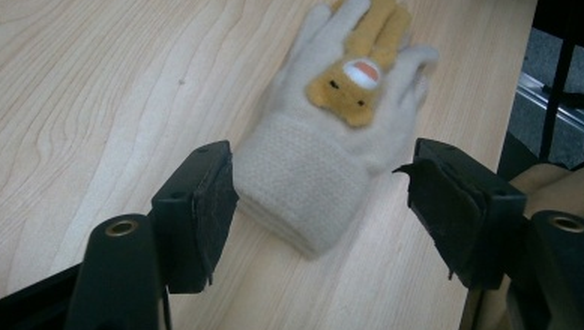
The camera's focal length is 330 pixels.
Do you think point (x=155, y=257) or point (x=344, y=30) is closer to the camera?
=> point (x=155, y=257)
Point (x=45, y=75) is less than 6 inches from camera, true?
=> no
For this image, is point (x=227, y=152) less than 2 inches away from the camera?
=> no
